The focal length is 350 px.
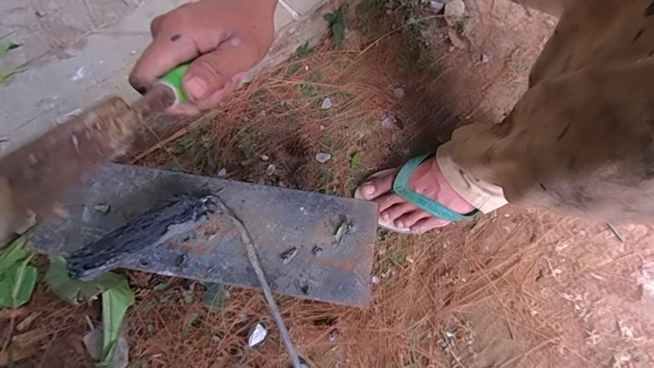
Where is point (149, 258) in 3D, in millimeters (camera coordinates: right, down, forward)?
(-170, 71, 330)

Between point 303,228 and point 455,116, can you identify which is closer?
point 303,228

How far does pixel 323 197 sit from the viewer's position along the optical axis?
0.34 m

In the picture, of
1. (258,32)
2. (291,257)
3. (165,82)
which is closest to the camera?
(165,82)

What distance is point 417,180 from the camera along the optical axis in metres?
0.49

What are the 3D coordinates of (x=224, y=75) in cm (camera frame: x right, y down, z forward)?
(-7.5, -7.9, 25.3)

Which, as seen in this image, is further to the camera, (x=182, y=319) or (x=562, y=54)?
(x=182, y=319)

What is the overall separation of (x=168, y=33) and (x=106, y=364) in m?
0.44

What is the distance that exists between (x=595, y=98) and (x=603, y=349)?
0.45 metres

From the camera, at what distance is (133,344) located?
1.559ft

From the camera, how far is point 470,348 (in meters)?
0.47

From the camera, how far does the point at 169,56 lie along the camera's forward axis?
0.24 meters

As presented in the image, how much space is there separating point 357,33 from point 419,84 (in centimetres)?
14.9

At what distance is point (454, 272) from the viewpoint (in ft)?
1.63

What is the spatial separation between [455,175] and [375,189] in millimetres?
113

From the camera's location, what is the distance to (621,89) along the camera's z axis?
0.496ft

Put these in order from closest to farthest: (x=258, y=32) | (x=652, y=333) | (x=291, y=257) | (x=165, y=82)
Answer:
(x=165, y=82) < (x=258, y=32) < (x=291, y=257) < (x=652, y=333)

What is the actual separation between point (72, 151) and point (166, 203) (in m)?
0.16

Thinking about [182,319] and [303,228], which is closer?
[303,228]

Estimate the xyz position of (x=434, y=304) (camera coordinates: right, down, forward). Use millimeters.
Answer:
(152, 171, 490)

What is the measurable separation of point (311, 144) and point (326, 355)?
317mm

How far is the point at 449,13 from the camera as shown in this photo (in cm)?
63.1

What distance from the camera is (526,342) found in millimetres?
465
